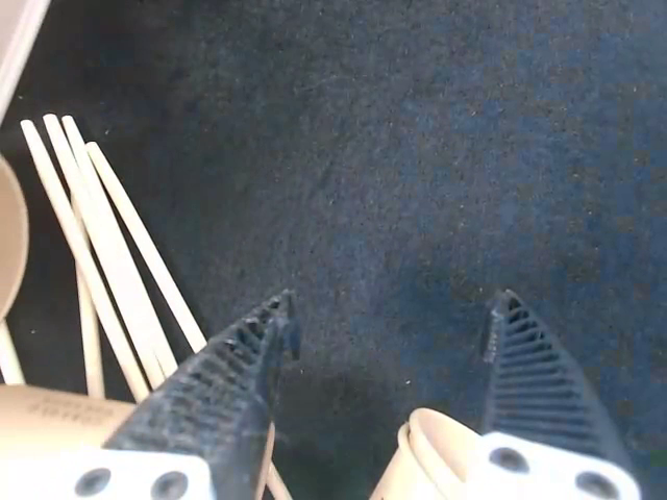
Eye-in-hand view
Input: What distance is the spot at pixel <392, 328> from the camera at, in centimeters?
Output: About 18.5 cm.
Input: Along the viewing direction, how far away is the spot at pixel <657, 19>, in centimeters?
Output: About 19.4 cm.
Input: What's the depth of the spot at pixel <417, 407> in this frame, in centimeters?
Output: About 18.2 cm.
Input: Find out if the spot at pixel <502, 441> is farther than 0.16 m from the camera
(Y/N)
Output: N.
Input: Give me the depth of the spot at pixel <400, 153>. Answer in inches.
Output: About 7.5 in.
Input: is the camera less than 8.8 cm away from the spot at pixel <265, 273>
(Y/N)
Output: N.
